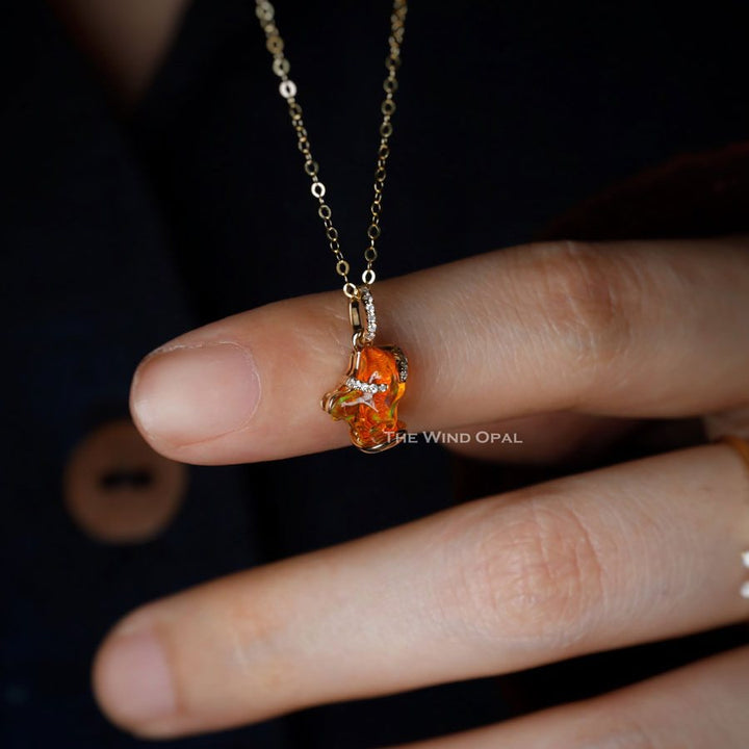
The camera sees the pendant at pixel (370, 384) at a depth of 0.131 m.
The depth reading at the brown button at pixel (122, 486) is 0.166 m.
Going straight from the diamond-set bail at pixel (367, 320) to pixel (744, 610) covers 0.056 m.
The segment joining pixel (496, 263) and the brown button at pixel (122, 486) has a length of 0.057 m.
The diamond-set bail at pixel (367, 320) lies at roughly 0.136 m from the camera.
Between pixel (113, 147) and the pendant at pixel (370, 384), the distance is 0.053 m.
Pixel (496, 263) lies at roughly 0.146 m from the camera.
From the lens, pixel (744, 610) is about 0.149 m away.
